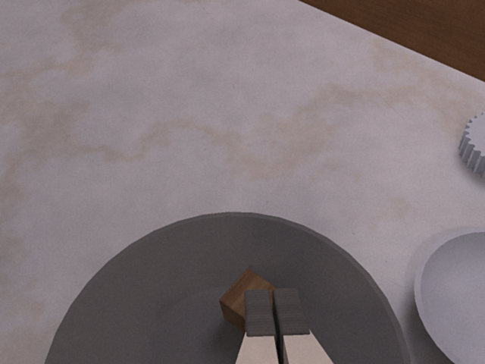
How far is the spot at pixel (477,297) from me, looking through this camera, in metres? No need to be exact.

roughly 0.24m

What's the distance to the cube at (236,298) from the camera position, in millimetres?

roughly 228mm

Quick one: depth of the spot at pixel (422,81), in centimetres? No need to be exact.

roughly 36cm

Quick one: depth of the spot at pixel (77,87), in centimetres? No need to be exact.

roughly 39cm

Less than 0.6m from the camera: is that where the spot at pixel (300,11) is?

yes

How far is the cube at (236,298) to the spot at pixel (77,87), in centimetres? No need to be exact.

roughly 25cm

